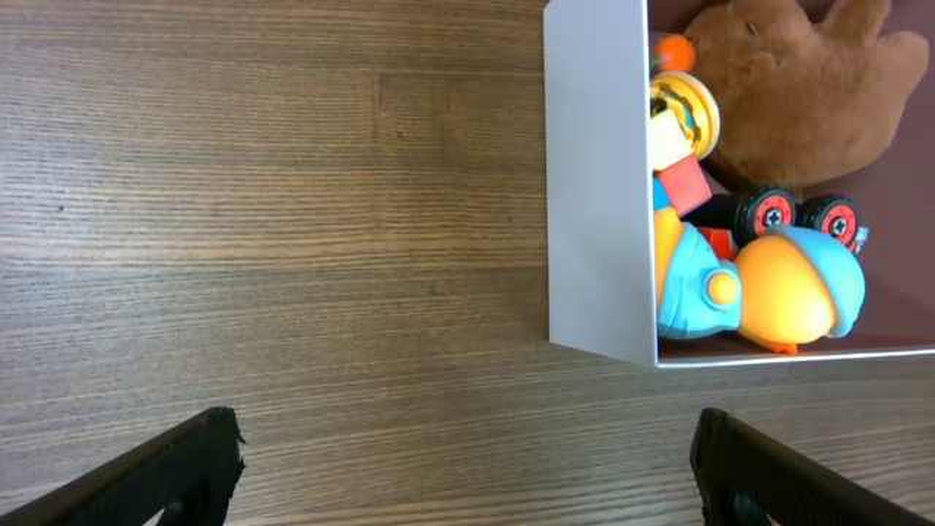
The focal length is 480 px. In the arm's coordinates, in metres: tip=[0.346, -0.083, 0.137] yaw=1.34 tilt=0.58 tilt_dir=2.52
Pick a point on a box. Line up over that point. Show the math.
Box: pixel (602, 287)
Going straight down, the gripper lands at: (392, 352)
Offset right in the picture ≈ 0.082 m
Offset up in the picture ≈ 0.034 m
Picture right, in the arm's axes = (cos(yaw), sin(yaw)) = (cos(1.34), sin(1.34)) = (0.229, 0.973)
Picture up, in the arm's axes = (-sin(yaw), cos(yaw)) = (-0.973, 0.229)
Move = offset right × picture right + offset up × picture up = 0.082 × (0.229, 0.973) + 0.034 × (-0.973, 0.229) = (-0.014, 0.088) m
Target = tip + move = (0.346, -0.083) + (-0.014, 0.088) = (0.332, 0.005) m
Length of the move = √((-0.014)² + 0.088²) = 0.089 m
Lined up before moving (within 0.02 m)? 0.089 ≥ 0.02, so no
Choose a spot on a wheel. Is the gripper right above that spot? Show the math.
Wheel: pixel (829, 216)
Going straight down, the gripper lands at: (392, 352)
Offset right in the picture ≈ 0.207 m
Offset up in the picture ≈ 0.071 m
Picture right, in the arm's axes = (cos(yaw), sin(yaw)) = (cos(1.34), sin(1.34)) = (0.229, 0.973)
Picture up, in the arm's axes = (-sin(yaw), cos(yaw)) = (-0.973, 0.229)
Move = offset right × picture right + offset up × picture up = 0.207 × (0.229, 0.973) + 0.071 × (-0.973, 0.229) = (-0.022, 0.218) m
Target = tip + move = (0.346, -0.083) + (-0.022, 0.218) = (0.324, 0.135) m
Length of the move = √((-0.022)² + 0.218²) = 0.219 m
Lined up (within 0.02 m)? 0.219 ≥ 0.02, so no
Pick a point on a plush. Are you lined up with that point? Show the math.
Plush: pixel (810, 82)
Going straight down, the gripper lands at: (392, 352)
Offset right in the picture ≈ 0.187 m
Offset up in the picture ≈ 0.133 m
Picture right, in the arm's axes = (cos(yaw), sin(yaw)) = (cos(1.34), sin(1.34)) = (0.229, 0.973)
Picture up, in the arm's axes = (-sin(yaw), cos(yaw)) = (-0.973, 0.229)
Move = offset right × picture right + offset up × picture up = 0.187 × (0.229, 0.973) + 0.133 × (-0.973, 0.229) = (-0.087, 0.212) m
Target = tip + move = (0.346, -0.083) + (-0.087, 0.212) = (0.259, 0.129) m
Length of the move = √((-0.087)² + 0.212²) = 0.229 m
Lined up (within 0.02 m)? 0.229 ≥ 0.02, so no
